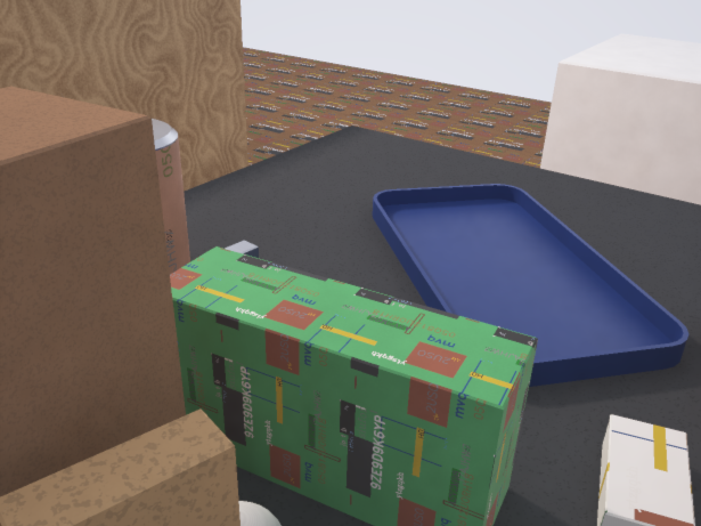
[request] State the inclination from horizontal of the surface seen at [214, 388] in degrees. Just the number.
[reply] 90
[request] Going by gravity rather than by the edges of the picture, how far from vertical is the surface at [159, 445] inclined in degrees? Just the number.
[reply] 90
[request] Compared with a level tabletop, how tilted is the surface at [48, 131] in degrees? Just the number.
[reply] 0
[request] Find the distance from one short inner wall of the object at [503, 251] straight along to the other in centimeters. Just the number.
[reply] 26.6
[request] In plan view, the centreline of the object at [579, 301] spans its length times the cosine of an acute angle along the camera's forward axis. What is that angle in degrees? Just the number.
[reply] 14
